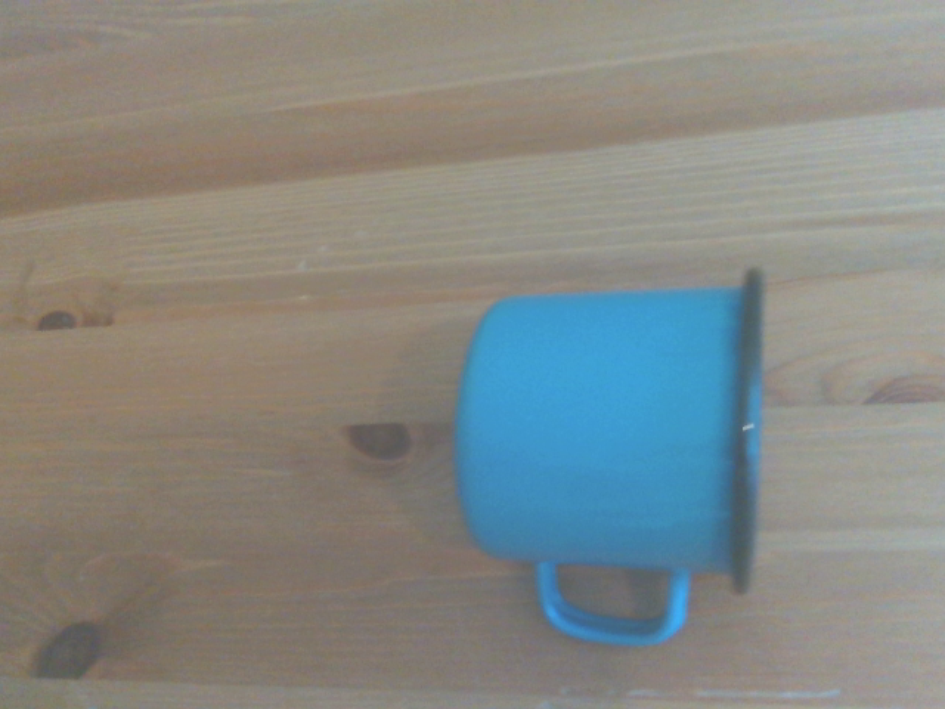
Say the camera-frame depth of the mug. 23.6 centimeters
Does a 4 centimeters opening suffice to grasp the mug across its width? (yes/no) no
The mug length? 11.1 centimeters
